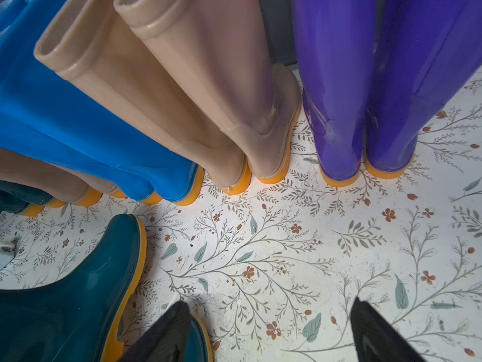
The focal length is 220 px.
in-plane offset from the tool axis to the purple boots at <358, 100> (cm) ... 7.0 right, 7.0 up
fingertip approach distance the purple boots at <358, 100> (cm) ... 13.1
